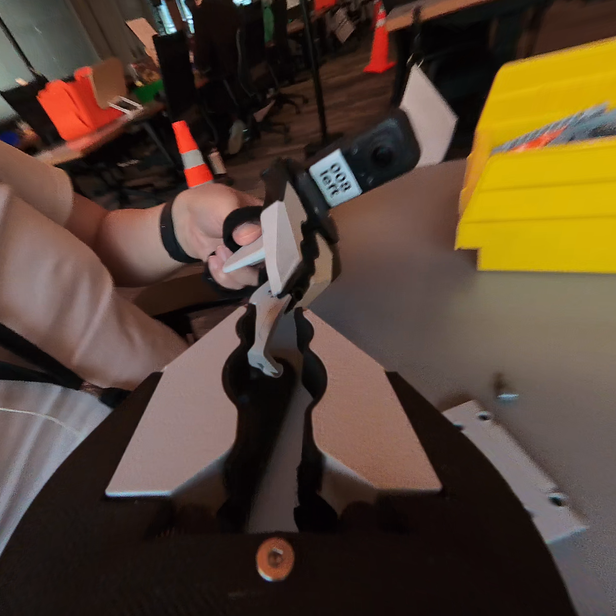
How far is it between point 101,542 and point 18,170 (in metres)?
0.383

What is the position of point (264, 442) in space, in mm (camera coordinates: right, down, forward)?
(-30, 90, 204)

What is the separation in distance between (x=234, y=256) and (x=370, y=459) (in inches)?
6.87

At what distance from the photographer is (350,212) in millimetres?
435

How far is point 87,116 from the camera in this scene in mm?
2154

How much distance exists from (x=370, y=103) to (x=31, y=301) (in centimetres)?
388.1

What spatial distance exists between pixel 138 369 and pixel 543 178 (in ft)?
1.105

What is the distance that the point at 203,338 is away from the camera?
10.6 cm

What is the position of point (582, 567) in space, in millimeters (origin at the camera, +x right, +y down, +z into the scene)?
(118, 114, 142)

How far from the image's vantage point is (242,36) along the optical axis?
2746mm

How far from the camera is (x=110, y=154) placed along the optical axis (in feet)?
7.553

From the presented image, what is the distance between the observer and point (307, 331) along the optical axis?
11.6 centimetres

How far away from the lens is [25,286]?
228 millimetres

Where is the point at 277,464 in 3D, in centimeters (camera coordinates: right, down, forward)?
(-2.1, 10.5, 20.4)

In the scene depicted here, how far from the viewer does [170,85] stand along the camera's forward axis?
6.549 ft

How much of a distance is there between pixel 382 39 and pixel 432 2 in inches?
140.61

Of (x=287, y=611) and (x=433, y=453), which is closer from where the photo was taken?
(x=287, y=611)

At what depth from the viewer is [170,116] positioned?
6.728 ft
